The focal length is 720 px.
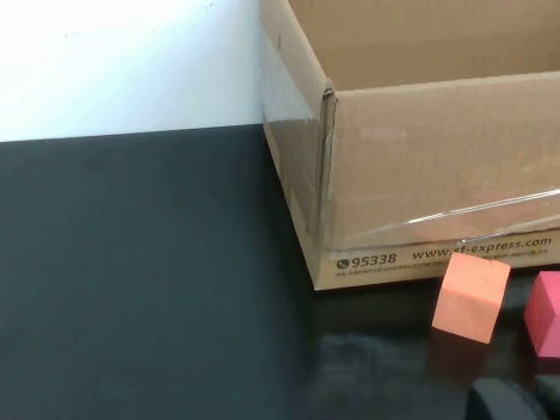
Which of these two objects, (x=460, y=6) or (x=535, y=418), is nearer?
(x=535, y=418)

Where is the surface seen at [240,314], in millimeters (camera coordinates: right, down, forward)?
(-25, 67, 456)

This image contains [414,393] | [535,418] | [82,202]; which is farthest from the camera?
[82,202]

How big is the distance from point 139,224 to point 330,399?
0.663ft

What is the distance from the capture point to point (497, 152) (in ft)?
1.38

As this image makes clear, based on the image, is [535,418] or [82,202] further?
[82,202]

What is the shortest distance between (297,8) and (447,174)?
0.21 metres

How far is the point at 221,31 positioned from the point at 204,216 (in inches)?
6.20

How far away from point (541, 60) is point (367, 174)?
30.3 cm

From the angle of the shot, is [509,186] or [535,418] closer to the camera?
[535,418]

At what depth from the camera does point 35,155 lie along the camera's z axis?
59.2cm

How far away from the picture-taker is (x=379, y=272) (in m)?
0.47

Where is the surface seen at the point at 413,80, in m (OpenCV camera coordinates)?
(0.112, -0.109, 0.624)

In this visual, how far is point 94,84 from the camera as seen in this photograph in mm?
594

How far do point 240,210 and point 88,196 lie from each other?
4.67 inches

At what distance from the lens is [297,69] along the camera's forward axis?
1.476ft

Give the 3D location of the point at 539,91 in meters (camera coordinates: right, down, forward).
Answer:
(0.137, -0.063, 0.399)

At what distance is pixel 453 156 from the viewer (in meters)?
0.42

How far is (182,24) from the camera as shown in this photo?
1.897 feet

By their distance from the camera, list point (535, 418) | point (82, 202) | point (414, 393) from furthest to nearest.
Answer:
1. point (82, 202)
2. point (414, 393)
3. point (535, 418)

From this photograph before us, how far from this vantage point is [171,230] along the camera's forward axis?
0.52 meters

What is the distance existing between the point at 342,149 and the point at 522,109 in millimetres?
99

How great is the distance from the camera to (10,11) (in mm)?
546
